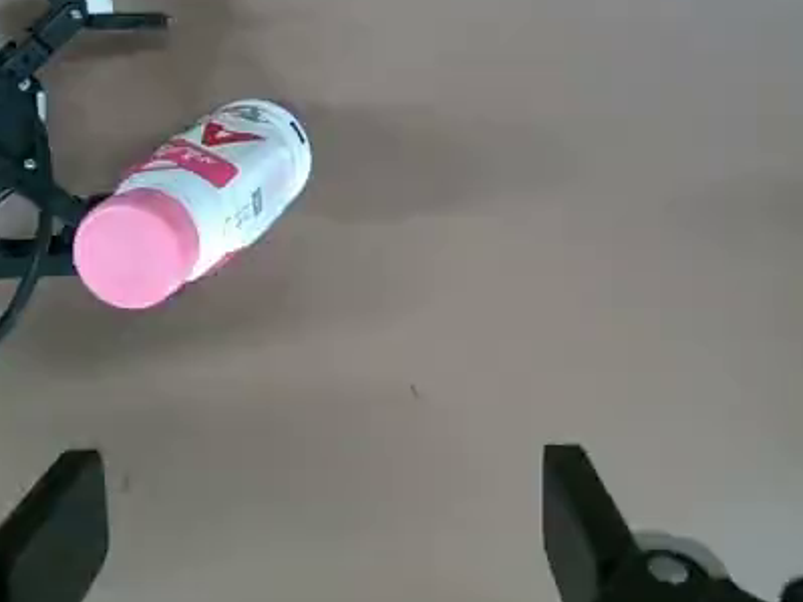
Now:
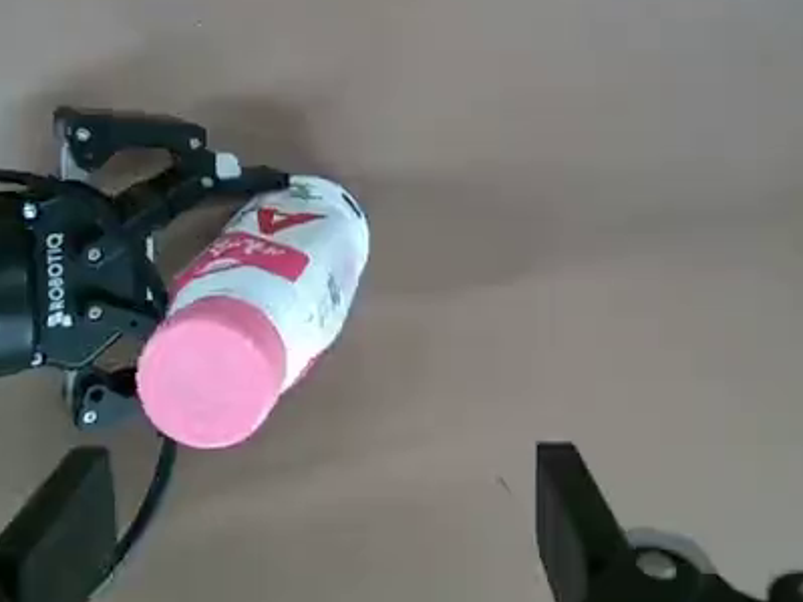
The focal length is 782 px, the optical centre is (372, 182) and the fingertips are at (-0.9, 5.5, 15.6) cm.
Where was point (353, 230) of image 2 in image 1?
[292, 153]
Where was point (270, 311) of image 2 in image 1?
[193, 208]
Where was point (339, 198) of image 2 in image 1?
[286, 124]
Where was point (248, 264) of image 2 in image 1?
[184, 167]
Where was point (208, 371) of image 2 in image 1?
[132, 248]
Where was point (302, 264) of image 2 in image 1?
[231, 175]
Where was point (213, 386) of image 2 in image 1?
[134, 261]
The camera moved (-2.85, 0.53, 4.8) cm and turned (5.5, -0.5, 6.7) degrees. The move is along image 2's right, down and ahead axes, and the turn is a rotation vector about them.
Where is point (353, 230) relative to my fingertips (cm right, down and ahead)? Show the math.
Same point in image 1: (292, 153)
Lens distortion: small
Without the rotation = (292, 153) rotated by (-5.5, 0.5, -6.7) degrees = (300, 237)
Shift in x = 300 - 353 = -53 px
Pixels from centre = 300 - 372 = -72 px
Depth = (focal length * move right - pixels from centre * move ahead) / shift = (782 * (-2.85) - (-72) * 4.8) / (-53) = (-2228.7 - (-345.6)) / (-53) = -1883.1 / (-53) = 35.5 cm
Right of the camera = (x - centre x) * depth / focal length = (353 - 372) * 35.5 / 782 = -0.9 cm
Down from the camera = (y - centre y) * depth / focal length = (230 - 182) * 35.5 / 782 = 2.2 cm
Offset = (right, down, depth) - fingertips = (-0.9, 2.2, 35.5) - (-0.9, 5.5, 15.6) = (0.0, -3.3, 19.9) cm
If I closed now, would that point be between the fingertips? no
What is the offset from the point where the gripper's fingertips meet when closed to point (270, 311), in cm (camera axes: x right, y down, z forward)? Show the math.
Same point in image 1: (193, 208)
Lens distortion: small
Without the rotation = (193, 208) rotated by (-5.5, 0.5, -6.7) degrees = (207, 304)
Shift in x = 207 - 270 = -63 px
Pixels from centre = 207 - 372 = -165 px
Depth = (focal length * move right - pixels from centre * move ahead) / shift = (782 * (-2.85) - (-165) * 4.8) / (-63) = (-2228.7 - (-792)) / (-63) = -1436.7 / (-63) = 22.8 cm
Right of the camera = (x - centre x) * depth / focal length = (270 - 372) * 22.8 / 782 = -3.0 cm
Down from the camera = (y - centre y) * depth / focal length = (311 - 182) * 22.8 / 782 = 3.8 cm
Offset = (right, down, depth) - fingertips = (-3.0, 3.8, 22.8) - (-0.9, 5.5, 15.6) = (-2.1, -1.7, 7.2) cm
If I closed now, would that point be between the fingertips? no
